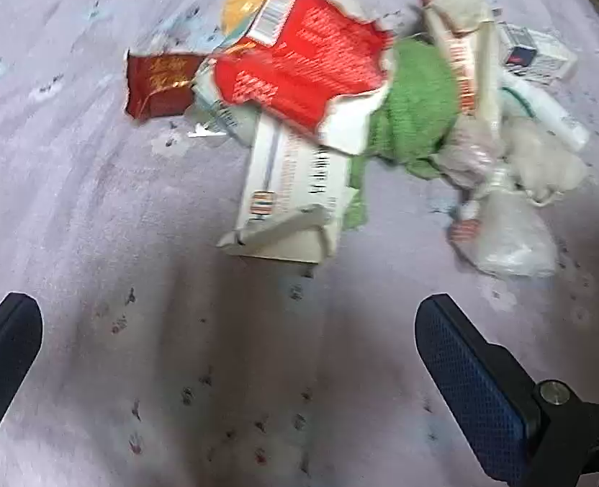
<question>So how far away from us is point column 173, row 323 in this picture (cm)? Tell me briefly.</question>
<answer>Its depth is about 19.2 centimeters.</answer>
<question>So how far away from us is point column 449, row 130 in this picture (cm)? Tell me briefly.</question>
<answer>Its depth is about 24.5 centimeters.</answer>
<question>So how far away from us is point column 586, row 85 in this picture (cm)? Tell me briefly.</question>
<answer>Its depth is about 38.0 centimeters.</answer>
